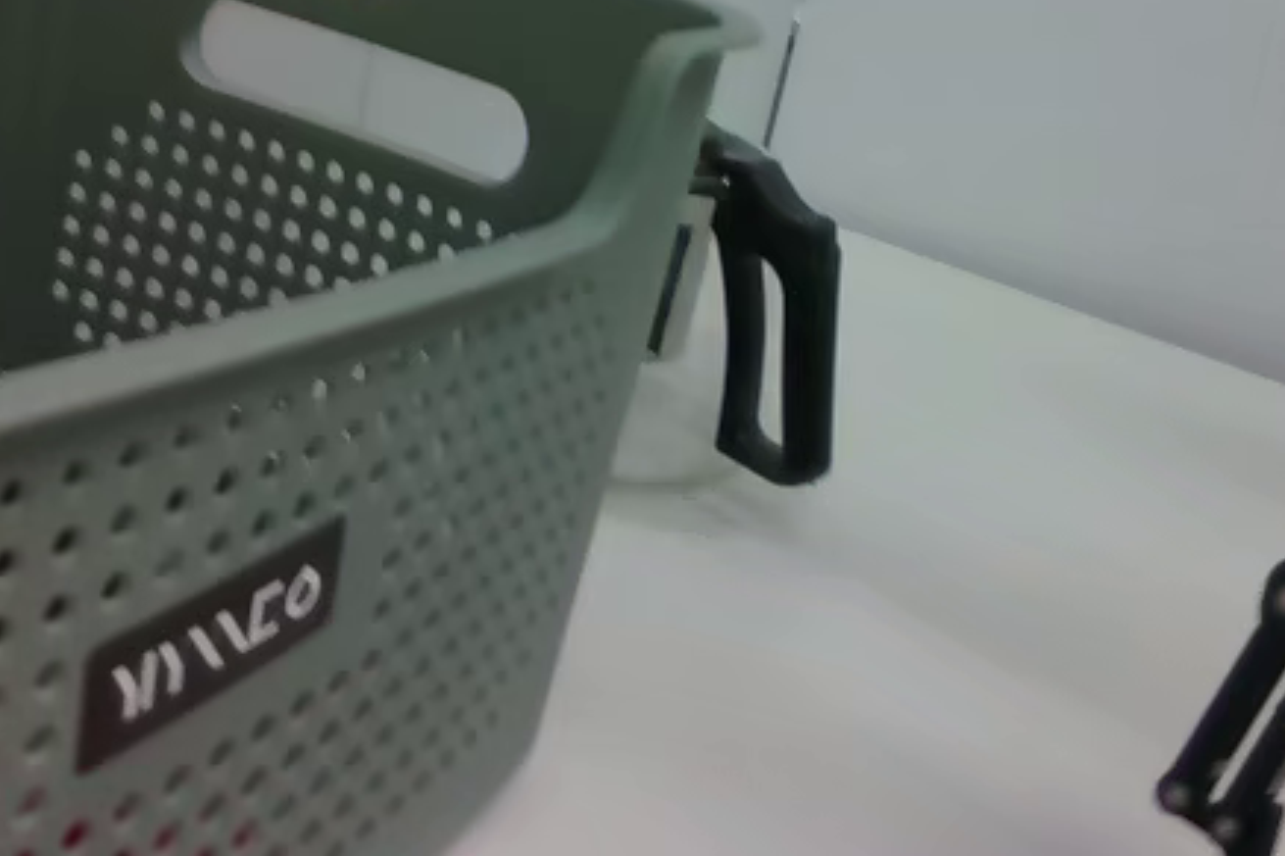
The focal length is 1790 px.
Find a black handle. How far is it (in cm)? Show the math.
Pixel: (766, 225)
Opposite edges: (765, 153), (788, 485)
Size in pixels = √((788 − 765)² + (485 − 153)²) = 333 px
Real size ≈ 11.2 cm
Depth = focal length × real size / size in pixels = 1790 × 11.2 / 333 = 60.2 cm
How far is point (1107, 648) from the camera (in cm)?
57.9
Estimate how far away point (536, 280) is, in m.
0.328
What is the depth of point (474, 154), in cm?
79.5
